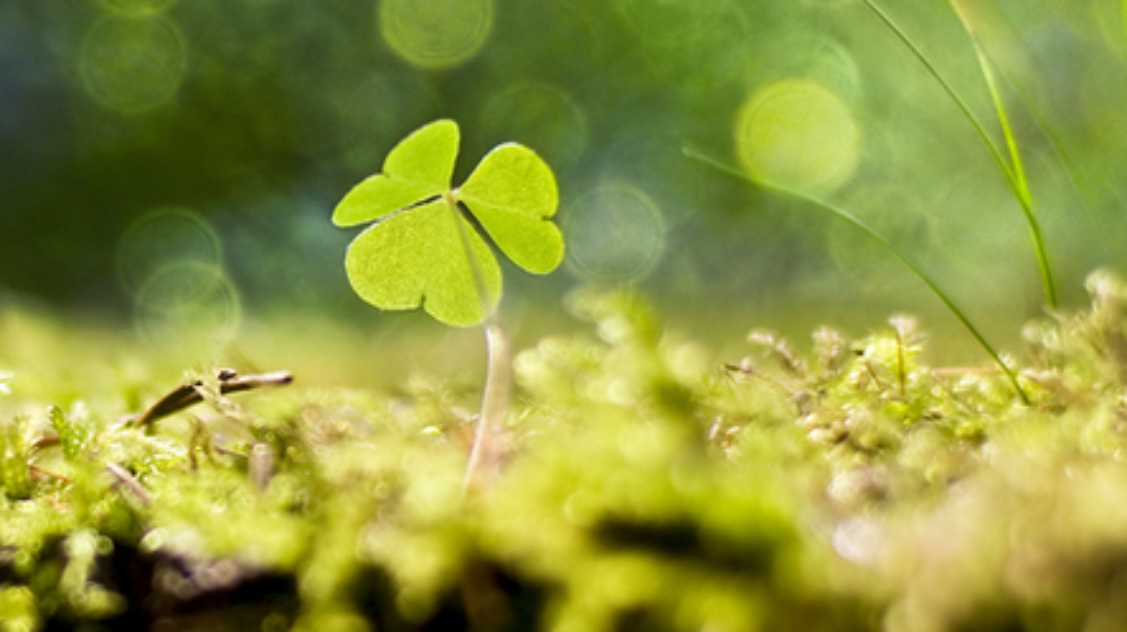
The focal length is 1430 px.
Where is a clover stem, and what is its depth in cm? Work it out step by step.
Pixel: (491, 409)
Endpoints: (481, 486), (501, 326)
Apparent size = √((501 − 481)² + (486 − 326)²) = 161 px
True size ≈ 1.6 cm
Distance = focal length × true size ÷ apparent size = 1430 × 1.6 ÷ 161 = 14.2 cm
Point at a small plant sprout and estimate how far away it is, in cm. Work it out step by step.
Pixel: (453, 247)
Endpoints: (430, 123), (493, 470)
Apparent size = √((493 − 430)² + (470 − 123)²) = 353 px
True size ≈ 4.4 cm
Distance = focal length × true size ÷ apparent size = 1430 × 4.4 ÷ 353 = 17.8 cm
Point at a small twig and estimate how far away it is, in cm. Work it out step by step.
Pixel: (196, 392)
Endpoints: (130, 420), (290, 374)
Apparent size = √((290 − 130)² + (420 − 374)²) = 166 px
True size ≈ 1.9 cm
Distance = focal length × true size ÷ apparent size = 1430 × 1.9 ÷ 166 = 16.4 cm
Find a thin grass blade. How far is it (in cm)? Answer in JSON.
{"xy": [996, 100], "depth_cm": 16.9}
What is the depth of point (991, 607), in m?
0.107
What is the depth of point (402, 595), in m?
0.121
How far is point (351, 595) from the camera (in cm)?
12.4
